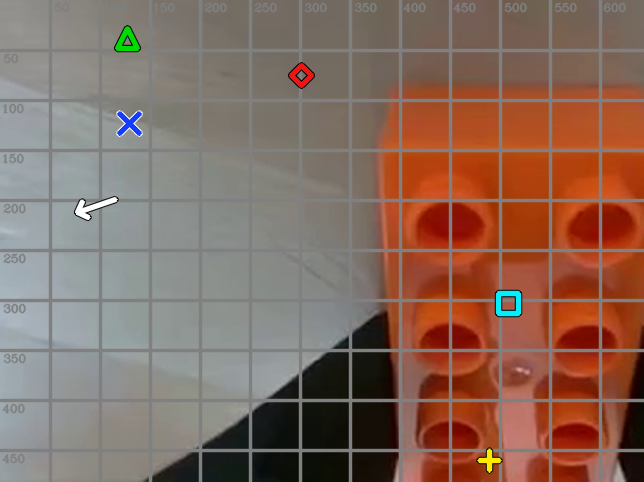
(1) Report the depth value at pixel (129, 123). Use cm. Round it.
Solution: The depth is 10 centimeters.
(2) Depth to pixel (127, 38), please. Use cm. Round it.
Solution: Roughly 9 centimeters.
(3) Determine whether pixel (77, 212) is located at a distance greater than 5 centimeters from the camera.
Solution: Yes
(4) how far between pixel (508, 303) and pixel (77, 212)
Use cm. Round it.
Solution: About 6 centimeters.
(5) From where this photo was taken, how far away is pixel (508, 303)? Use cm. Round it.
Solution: 8 centimeters.
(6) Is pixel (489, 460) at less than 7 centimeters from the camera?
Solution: No
